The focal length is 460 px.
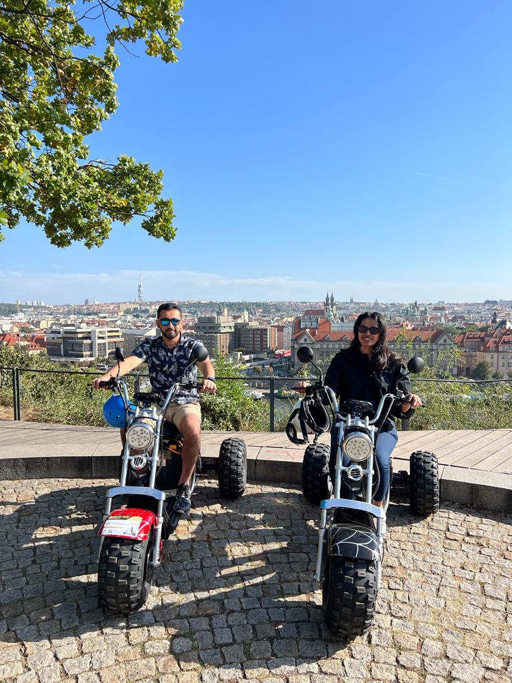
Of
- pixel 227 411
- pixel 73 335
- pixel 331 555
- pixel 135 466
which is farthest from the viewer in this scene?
pixel 73 335

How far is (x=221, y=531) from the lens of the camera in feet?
11.8

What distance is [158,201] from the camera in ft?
28.0

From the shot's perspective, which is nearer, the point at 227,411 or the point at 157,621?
the point at 157,621

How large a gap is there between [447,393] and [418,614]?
6.14 meters

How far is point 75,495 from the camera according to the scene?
14.2 ft

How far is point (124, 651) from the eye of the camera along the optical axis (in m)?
2.33

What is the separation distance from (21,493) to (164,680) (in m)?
2.82

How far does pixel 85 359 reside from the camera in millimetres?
24719

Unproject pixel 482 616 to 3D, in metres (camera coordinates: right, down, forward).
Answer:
(1.28, 1.55, 2.62)

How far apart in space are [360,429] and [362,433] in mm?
94

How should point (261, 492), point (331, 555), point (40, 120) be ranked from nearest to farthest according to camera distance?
point (331, 555) → point (261, 492) → point (40, 120)

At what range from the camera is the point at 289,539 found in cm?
353

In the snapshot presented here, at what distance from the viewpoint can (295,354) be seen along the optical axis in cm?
313

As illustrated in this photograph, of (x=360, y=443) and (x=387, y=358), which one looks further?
(x=387, y=358)

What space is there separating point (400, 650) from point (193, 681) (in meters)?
1.04

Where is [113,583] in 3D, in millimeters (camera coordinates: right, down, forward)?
(-745, 1268, 2430)

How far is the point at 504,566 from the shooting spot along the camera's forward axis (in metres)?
3.11

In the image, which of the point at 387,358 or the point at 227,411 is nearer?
the point at 387,358

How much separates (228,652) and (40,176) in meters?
6.18

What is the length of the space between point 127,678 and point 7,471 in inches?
126

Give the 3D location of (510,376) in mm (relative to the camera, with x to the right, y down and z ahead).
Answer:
(4730, 651, 8633)

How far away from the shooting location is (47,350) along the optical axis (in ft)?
80.7
